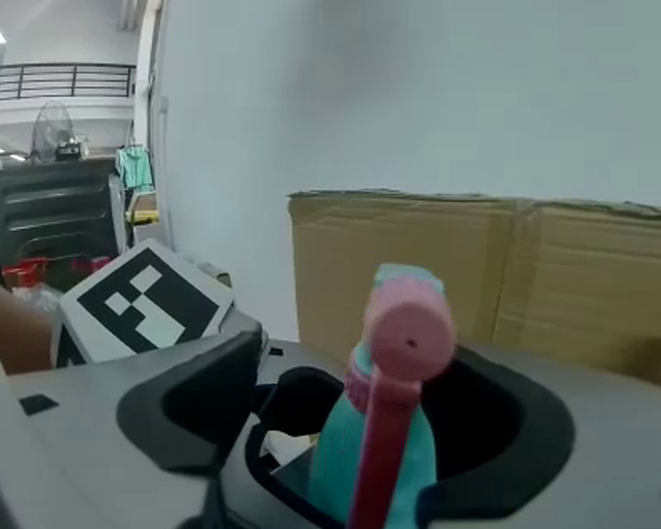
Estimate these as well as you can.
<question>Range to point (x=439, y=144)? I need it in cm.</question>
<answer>That's 20.2 cm.</answer>
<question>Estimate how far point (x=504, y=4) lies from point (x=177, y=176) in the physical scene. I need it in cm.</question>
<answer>About 131.0 cm, straight-line.</answer>
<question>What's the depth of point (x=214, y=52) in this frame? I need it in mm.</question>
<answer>Point (x=214, y=52) sits about 522 mm away.</answer>
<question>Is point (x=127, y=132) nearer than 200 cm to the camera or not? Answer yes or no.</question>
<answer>no</answer>
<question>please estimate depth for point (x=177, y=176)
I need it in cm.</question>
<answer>105.4 cm from the camera.</answer>
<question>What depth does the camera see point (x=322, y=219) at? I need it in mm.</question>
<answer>Around 330 mm.</answer>
